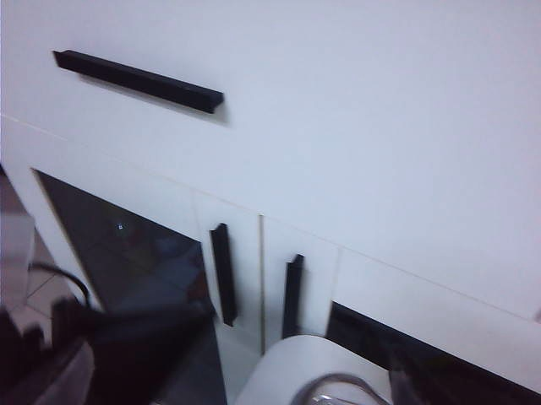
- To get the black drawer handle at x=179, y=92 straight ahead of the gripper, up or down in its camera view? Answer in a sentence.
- To point straight at the black drawer handle at x=179, y=92, the robot's hand shifts in its camera picture up.
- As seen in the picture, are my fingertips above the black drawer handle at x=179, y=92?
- Nope.
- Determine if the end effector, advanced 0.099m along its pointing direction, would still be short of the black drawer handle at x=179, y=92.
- Yep.
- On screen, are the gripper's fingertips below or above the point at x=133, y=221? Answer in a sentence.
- In the photo, the gripper's fingertips are below the point at x=133, y=221.
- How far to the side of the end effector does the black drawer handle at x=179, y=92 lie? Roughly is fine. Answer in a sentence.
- The left/right displacement of the black drawer handle at x=179, y=92 relative to the tool tip is 0.06m left.
